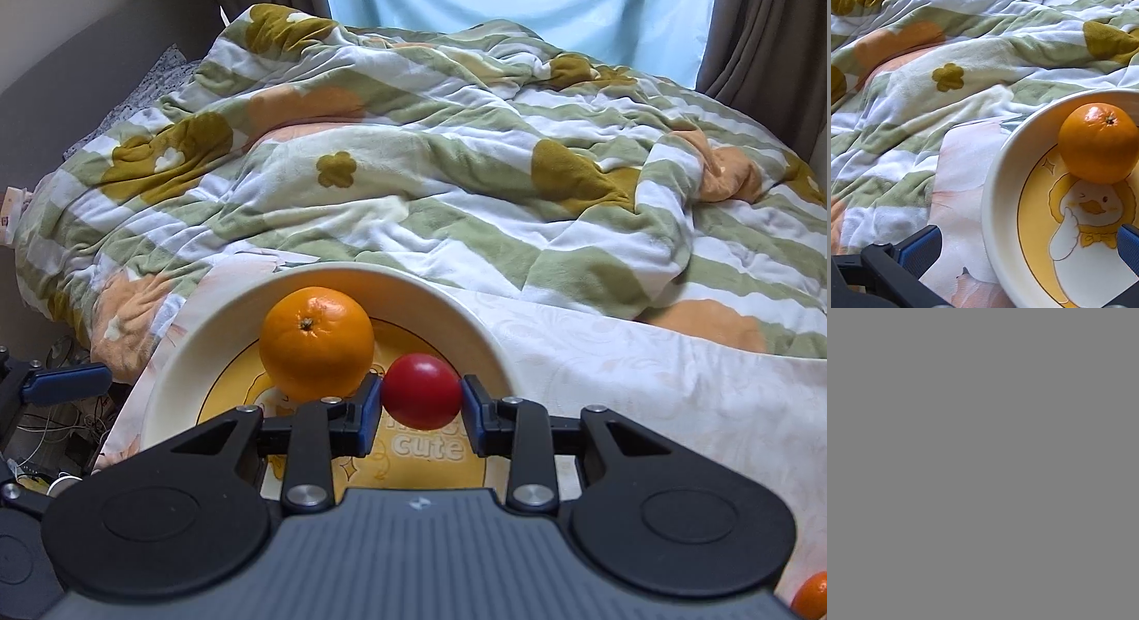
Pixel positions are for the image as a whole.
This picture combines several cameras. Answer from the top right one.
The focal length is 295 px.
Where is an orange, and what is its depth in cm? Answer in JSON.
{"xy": [1100, 142], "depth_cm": 17.9}
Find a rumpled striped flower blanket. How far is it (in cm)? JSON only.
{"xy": [950, 51], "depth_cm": 57.0}
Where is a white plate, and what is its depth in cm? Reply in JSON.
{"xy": [997, 201], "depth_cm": 18.3}
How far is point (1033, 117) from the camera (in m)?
0.211
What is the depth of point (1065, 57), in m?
0.577
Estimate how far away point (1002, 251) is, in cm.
16.2
